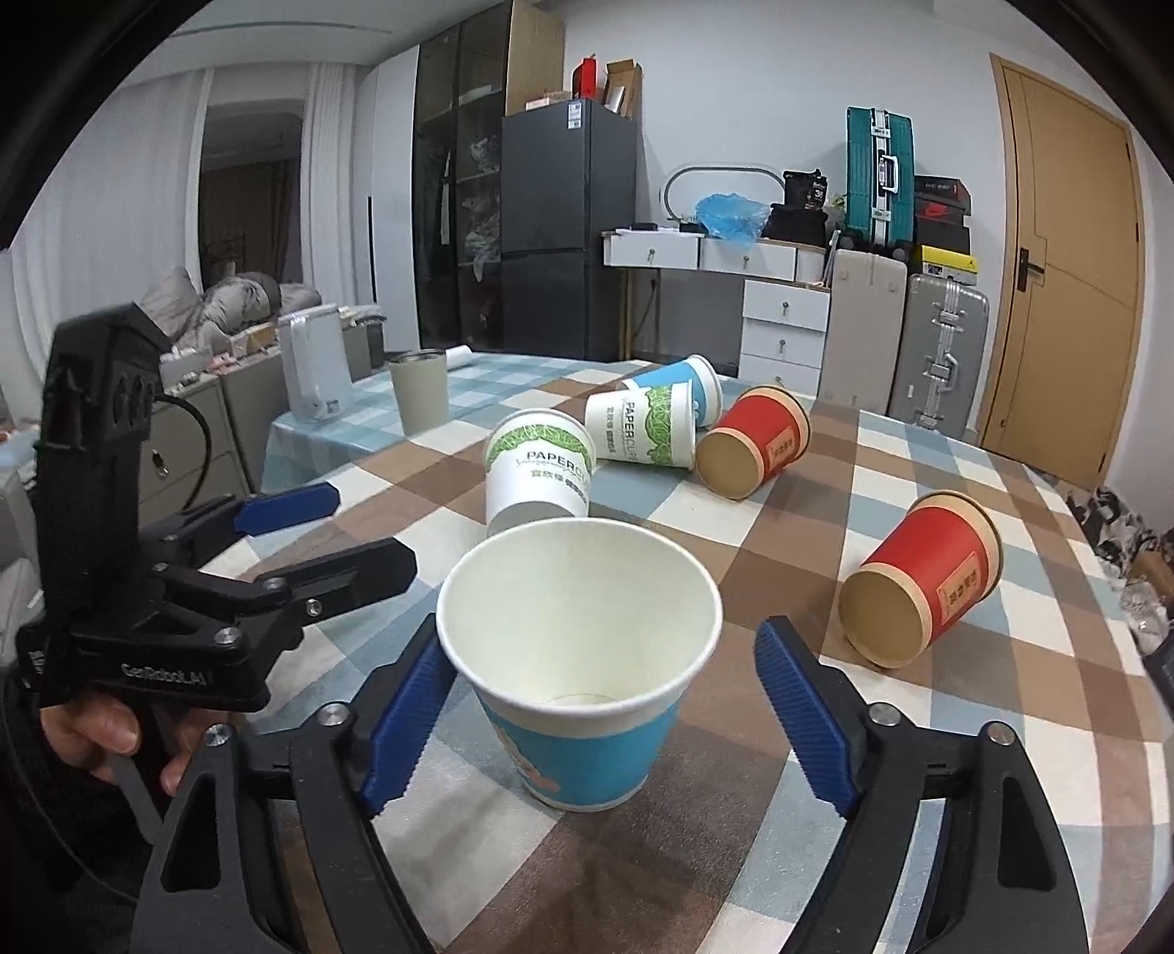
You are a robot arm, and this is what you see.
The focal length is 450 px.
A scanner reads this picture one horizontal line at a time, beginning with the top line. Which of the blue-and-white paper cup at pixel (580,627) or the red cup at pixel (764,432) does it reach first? The red cup
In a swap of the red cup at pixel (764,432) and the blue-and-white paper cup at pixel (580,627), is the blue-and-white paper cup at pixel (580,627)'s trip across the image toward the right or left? Right
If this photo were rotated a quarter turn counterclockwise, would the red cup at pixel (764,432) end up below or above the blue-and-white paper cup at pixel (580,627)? Above
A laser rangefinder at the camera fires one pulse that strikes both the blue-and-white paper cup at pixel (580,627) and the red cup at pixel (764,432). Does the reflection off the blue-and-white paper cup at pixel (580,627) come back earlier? Yes
